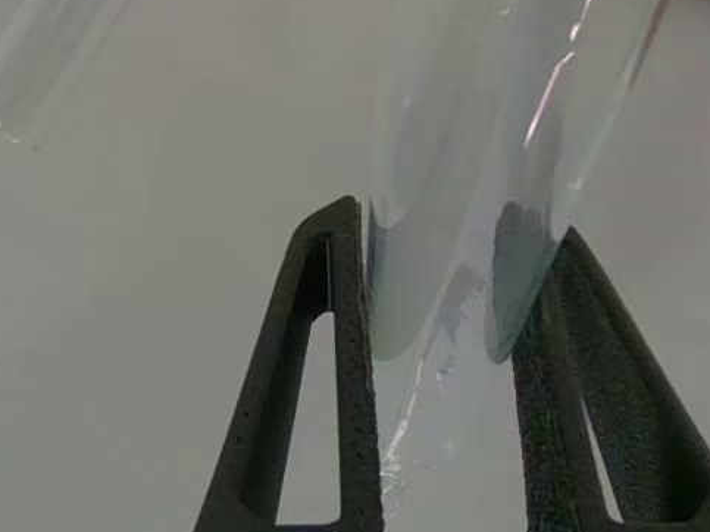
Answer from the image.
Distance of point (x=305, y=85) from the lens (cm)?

About 40.7 cm.

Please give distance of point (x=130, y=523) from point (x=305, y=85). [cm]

About 20.3 cm.

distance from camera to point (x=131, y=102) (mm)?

About 407 mm.

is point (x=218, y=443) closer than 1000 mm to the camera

Yep.

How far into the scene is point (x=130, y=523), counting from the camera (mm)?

About 409 mm.

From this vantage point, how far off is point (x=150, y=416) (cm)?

About 40.8 cm.

